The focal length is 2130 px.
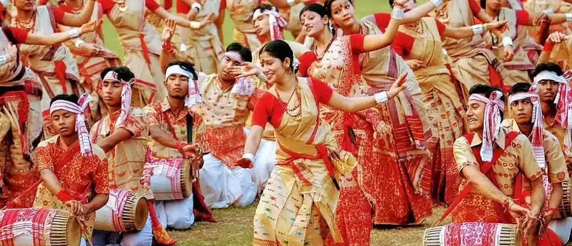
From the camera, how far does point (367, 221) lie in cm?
1135

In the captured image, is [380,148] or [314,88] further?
[380,148]

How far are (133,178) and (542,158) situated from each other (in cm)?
298

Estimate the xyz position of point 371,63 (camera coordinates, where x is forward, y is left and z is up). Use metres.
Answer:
(12.96, -0.52, 0.36)

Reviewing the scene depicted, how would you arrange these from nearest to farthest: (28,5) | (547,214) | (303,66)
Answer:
(547,214), (303,66), (28,5)

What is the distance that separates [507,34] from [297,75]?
4.27 meters

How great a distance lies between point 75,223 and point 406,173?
322cm

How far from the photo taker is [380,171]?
43.1ft

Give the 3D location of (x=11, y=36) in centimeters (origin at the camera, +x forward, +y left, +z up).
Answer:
(1330, 171, 54)

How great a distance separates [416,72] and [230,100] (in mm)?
1307

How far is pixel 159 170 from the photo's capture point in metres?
13.5

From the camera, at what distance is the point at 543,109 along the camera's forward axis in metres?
12.3

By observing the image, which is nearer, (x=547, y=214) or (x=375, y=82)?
(x=547, y=214)

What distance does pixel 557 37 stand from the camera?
14462 mm

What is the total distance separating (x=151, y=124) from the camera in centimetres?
1326

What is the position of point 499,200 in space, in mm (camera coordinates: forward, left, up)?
(9777, -979, -357)

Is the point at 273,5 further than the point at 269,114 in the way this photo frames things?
Yes

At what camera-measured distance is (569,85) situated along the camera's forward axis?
12298 millimetres

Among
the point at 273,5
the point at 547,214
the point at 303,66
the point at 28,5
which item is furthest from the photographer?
the point at 273,5

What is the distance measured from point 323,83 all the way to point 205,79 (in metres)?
4.57

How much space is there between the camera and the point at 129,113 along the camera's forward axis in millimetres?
12486

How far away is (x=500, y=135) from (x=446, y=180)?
491 centimetres

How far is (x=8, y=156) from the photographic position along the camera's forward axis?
528 inches
